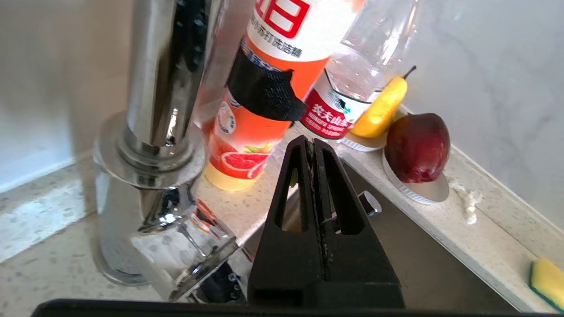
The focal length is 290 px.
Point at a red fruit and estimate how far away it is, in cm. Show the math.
Location: (417, 141)
Endpoints: (414, 114), (420, 182)
Size in pixels = sqrt((420 - 414)^2 + (182 - 114)^2) = 68 px
Physical size ≈ 8.2 cm
Depth = focal length * physical size / size in pixels = 290 * 8.2 / 68 = 35.0 cm
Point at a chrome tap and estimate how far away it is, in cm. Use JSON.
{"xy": [155, 250], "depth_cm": 12.4}
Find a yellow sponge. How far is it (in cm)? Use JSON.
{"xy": [547, 275], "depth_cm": 34.2}
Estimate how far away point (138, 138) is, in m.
0.103
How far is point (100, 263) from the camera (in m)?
0.169
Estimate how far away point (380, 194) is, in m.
0.358
